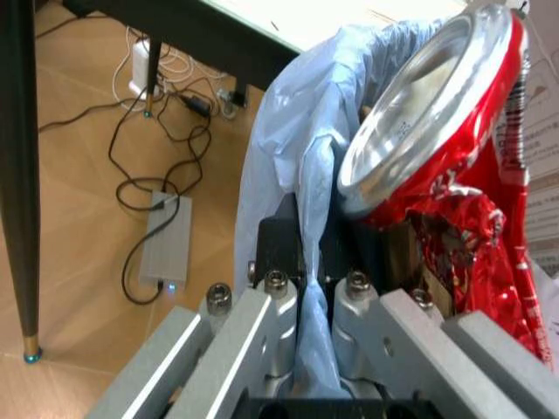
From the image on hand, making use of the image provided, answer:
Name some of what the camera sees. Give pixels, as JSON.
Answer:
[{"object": "crushed red can", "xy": [436, 140]}]

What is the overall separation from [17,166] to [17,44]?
0.143 metres

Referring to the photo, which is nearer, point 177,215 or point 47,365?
point 47,365

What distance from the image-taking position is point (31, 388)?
0.643 metres

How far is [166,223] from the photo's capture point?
3.060ft

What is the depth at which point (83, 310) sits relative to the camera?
0.753m

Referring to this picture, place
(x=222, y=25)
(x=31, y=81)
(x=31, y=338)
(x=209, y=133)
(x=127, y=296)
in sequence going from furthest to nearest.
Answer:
(x=209, y=133), (x=127, y=296), (x=31, y=338), (x=31, y=81), (x=222, y=25)

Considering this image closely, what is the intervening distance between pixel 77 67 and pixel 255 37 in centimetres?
127.1

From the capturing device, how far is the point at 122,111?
3.703ft

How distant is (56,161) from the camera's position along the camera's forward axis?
36.48 inches

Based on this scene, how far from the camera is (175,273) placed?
870 millimetres

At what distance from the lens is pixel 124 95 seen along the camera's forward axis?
1.172m

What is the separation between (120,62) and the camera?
1.256m

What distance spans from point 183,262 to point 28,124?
0.568 metres

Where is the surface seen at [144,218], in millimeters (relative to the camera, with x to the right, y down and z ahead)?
(-443, 16, 945)

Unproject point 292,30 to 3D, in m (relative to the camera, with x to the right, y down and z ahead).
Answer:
(0.013, -0.112, 0.229)

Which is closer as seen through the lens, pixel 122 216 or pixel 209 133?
pixel 122 216

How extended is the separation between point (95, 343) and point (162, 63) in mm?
1016
